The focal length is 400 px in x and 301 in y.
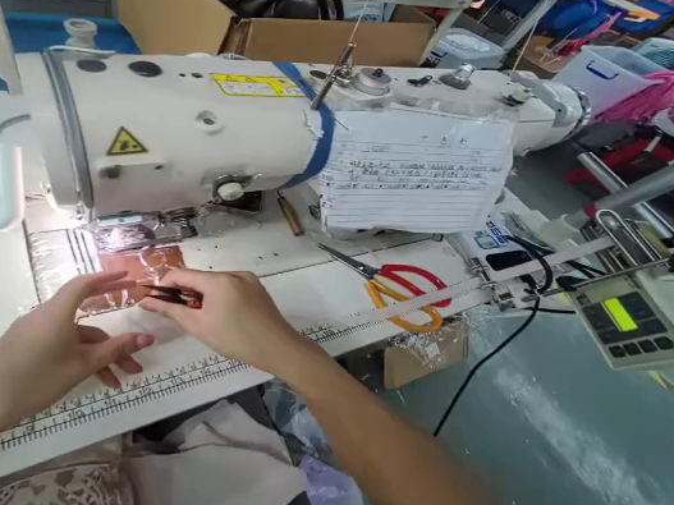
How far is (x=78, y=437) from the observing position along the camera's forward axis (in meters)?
0.284

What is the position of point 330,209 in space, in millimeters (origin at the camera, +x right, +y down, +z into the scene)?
(-6, -44, 311)

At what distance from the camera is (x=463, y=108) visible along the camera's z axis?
31.6 cm

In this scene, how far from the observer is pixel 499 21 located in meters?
3.193

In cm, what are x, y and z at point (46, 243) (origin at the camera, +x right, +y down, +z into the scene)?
(-27.8, -0.9, 34.4)

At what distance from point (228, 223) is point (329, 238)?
4.86 inches

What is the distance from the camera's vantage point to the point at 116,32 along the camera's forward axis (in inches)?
24.09

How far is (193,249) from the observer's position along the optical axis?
0.413 metres

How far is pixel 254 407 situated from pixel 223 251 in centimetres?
26.8

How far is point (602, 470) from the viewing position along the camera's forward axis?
4.795 feet

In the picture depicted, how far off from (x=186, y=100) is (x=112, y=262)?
0.817ft

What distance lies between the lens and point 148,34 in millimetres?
535

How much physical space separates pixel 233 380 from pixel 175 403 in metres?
0.053

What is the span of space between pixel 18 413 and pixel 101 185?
172mm

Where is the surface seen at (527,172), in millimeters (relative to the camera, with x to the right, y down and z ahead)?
(1155, -670, 2707)

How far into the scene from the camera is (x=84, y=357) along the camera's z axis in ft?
0.779

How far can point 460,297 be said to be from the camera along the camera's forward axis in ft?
1.697

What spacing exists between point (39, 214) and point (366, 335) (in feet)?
1.211
